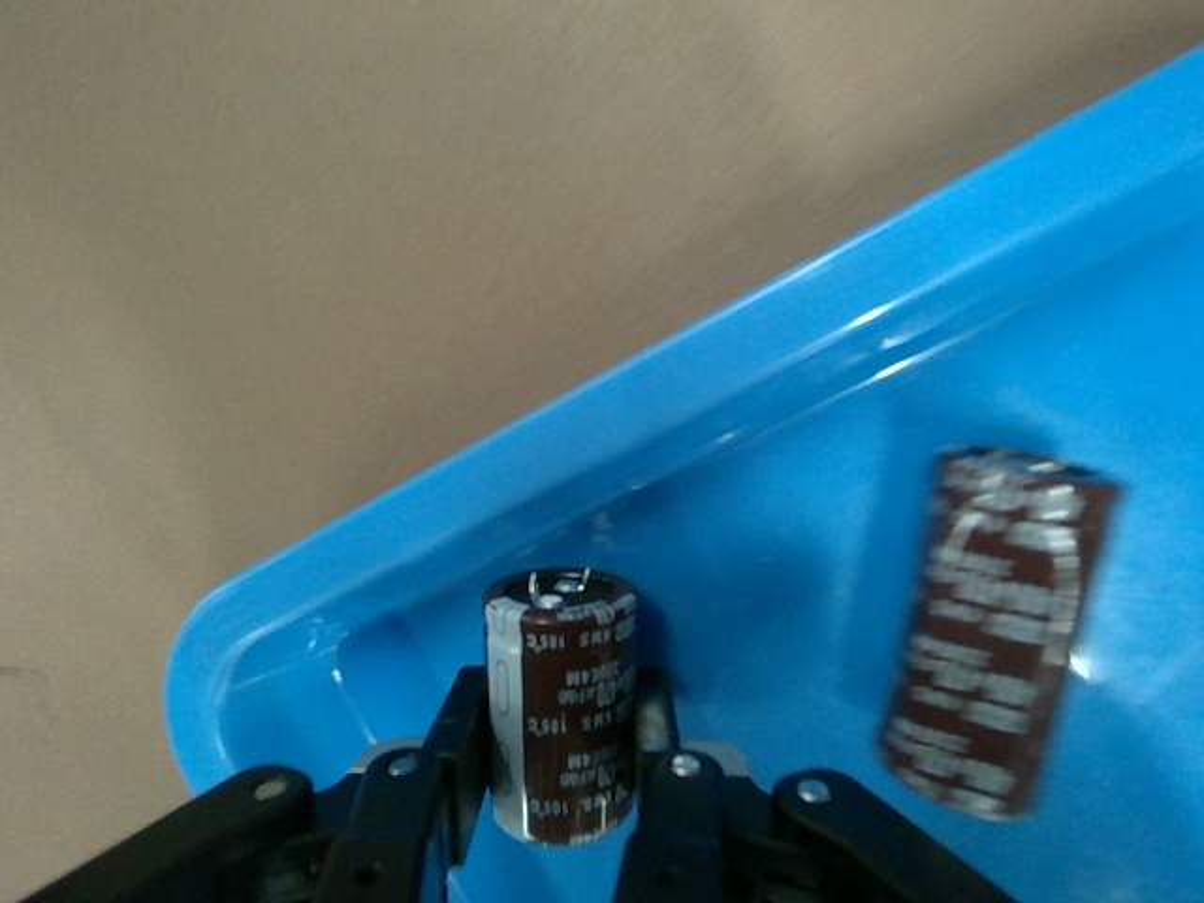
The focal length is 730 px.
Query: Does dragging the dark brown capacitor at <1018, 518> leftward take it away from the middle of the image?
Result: No
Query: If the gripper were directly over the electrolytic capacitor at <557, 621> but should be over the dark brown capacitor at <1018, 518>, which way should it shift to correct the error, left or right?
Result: Right
